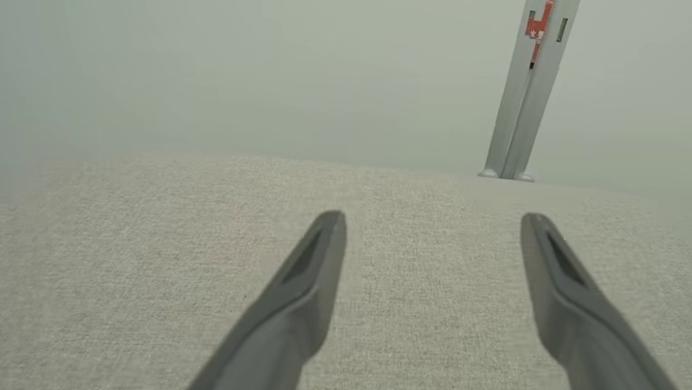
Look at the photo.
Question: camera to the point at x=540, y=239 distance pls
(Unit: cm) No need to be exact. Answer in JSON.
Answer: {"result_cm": 9}

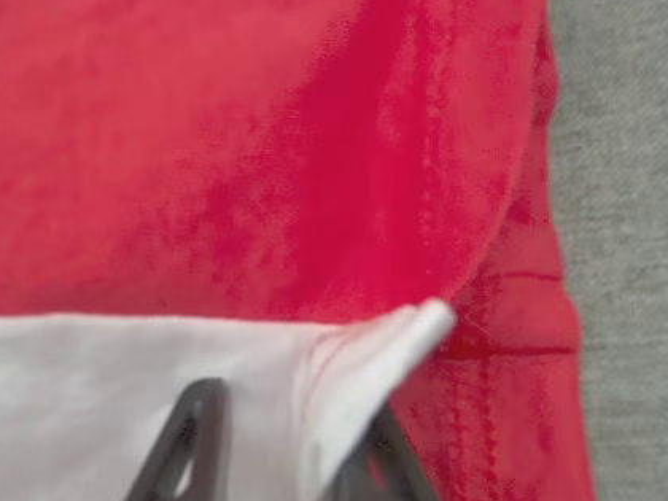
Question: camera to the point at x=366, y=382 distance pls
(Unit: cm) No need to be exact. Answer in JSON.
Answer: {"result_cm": 9}

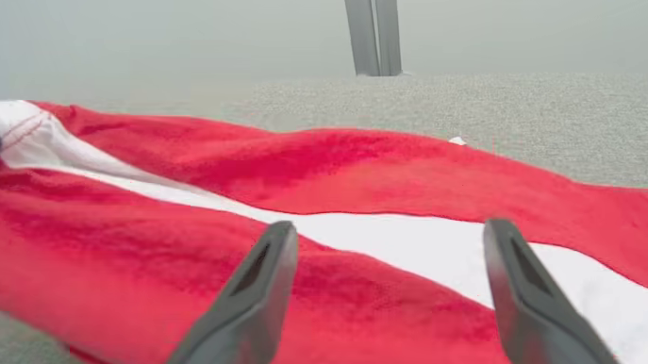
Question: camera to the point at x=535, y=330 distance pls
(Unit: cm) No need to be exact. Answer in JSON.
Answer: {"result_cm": 8}

